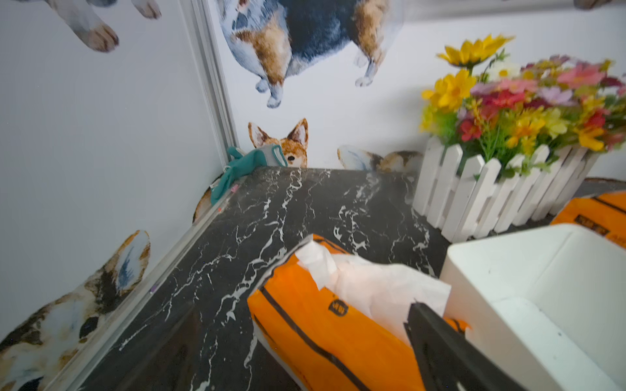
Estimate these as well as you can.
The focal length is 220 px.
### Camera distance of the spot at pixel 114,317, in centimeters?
I'd estimate 27.1 cm.

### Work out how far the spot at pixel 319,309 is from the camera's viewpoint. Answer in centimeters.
Maybe 15.9 cm.

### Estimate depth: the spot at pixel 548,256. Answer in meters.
I'd estimate 0.214 m.

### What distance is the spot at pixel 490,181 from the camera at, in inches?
It's about 9.6 in away.

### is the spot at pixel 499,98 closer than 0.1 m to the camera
no

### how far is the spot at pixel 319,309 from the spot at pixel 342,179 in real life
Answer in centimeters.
~32.1 cm

